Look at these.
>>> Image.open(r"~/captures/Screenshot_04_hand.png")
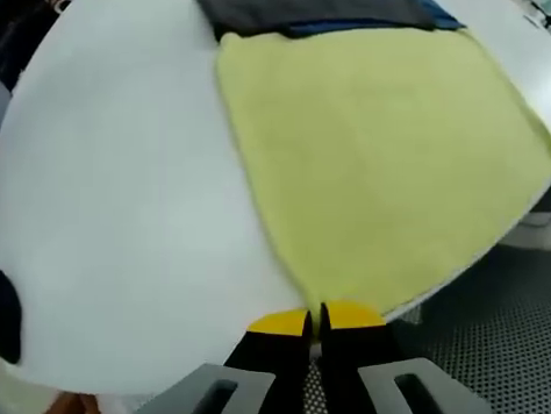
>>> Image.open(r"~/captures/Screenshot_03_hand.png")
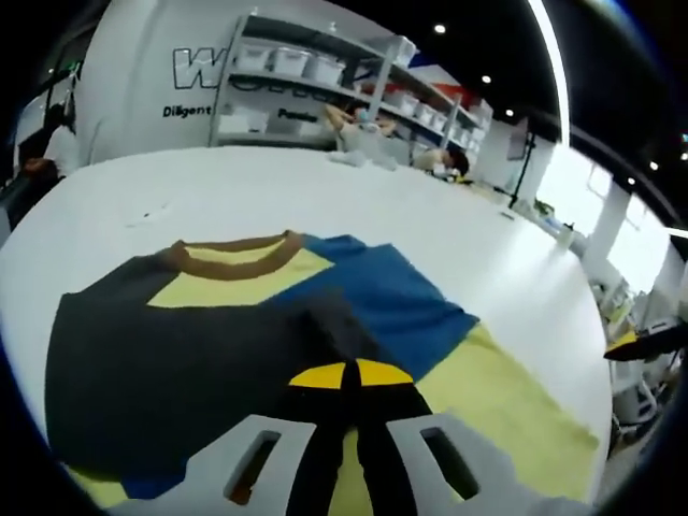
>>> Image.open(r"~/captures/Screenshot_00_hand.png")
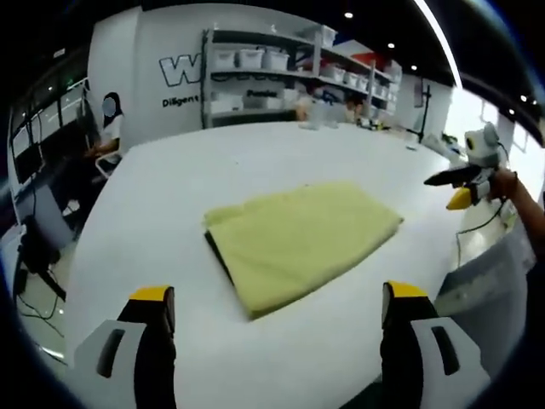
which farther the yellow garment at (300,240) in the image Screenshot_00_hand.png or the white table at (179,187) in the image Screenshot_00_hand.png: The white table.
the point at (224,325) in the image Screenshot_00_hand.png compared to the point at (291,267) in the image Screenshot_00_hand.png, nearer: The point at (224,325) in the image Screenshot_00_hand.png.
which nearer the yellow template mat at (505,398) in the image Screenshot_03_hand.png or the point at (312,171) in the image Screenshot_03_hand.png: The yellow template mat at (505,398) in the image Screenshot_03_hand.png.
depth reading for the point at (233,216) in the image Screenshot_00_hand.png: 33.2 cm.
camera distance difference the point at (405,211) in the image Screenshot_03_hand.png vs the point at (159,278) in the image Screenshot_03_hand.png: 30.9 cm.
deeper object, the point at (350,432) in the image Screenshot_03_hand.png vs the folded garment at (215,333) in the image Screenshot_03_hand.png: The folded garment at (215,333) in the image Screenshot_03_hand.png.
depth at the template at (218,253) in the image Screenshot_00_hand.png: 26.5 cm.
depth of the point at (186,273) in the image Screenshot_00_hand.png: 22.8 cm.
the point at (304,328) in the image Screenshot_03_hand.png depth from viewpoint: 14.2 cm.
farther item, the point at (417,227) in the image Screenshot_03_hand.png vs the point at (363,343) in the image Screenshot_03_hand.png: The point at (417,227) in the image Screenshot_03_hand.png.
